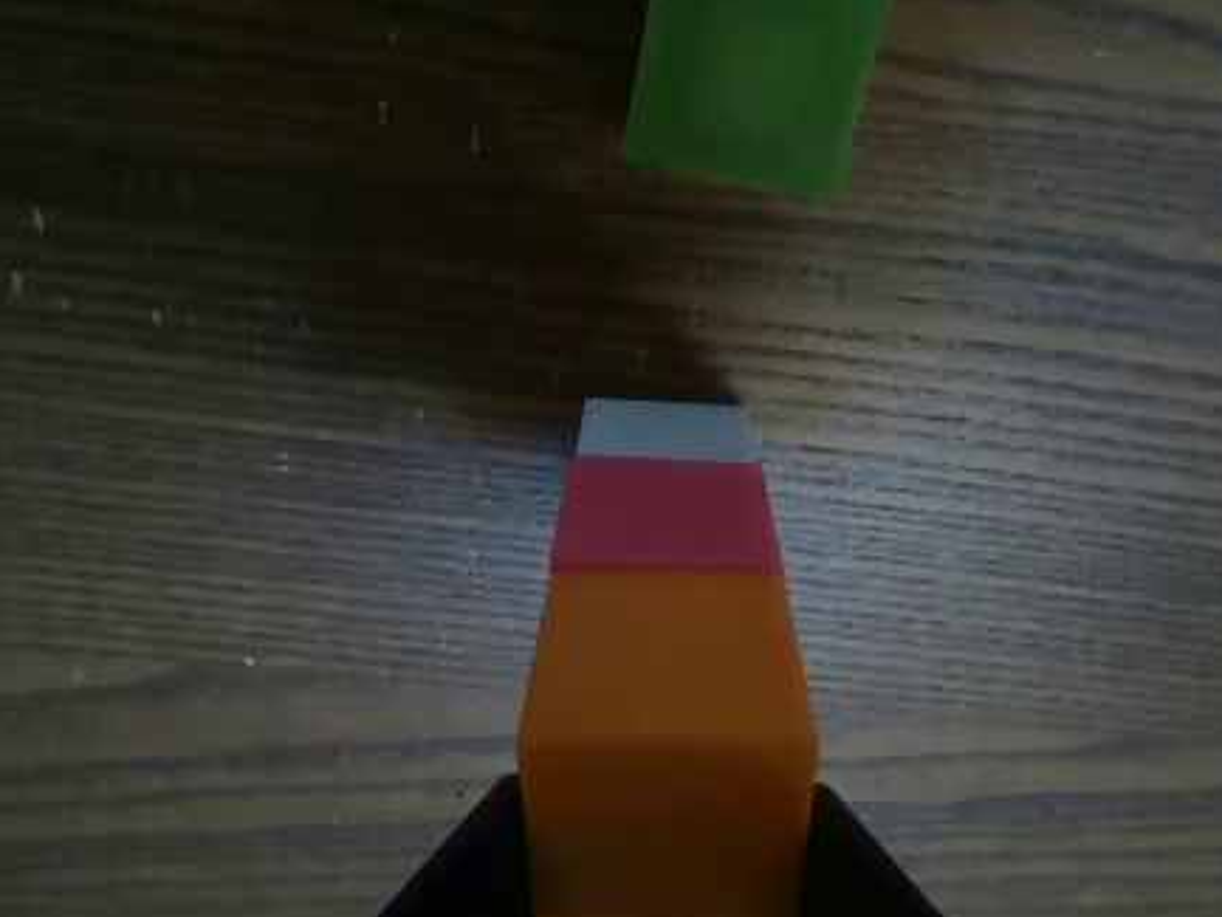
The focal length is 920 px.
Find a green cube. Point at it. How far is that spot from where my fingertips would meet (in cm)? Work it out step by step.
Where the fingertips would meet: at (653, 837), depth ≈ 9.6 cm
Green cube: at (754, 80), depth ≈ 9.9 cm
Forward = object depth − fingertip depth = 9.9 − 9.6 = 0.3 cm
Right of the fingertips ≈ 1.1 cm
Down from the fingertips ≈ -8.1 cm
Straight-line distance = √(forward² + right² + down²) = √(0.3² + 1.1² + (-8.1)²) = 8.2 cm
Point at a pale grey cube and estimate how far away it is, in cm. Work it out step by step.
Pixel: (670, 430)
Edge pixels: (583, 426), (752, 434)
Size in pixels = √((752 − 583)² + (434 − 426)²) = 169 px
True size ≈ 2.5 cm
Depth = focal length × true size ÷ size in pixels = 920 × 2.5 ÷ 169 = 13.6 cm
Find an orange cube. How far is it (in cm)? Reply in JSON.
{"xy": [658, 737], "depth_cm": 7.9}
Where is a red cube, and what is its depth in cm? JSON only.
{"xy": [664, 517], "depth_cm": 11.0}
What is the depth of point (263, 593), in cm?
16.0
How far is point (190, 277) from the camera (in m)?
0.136
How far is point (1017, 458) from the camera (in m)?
0.150
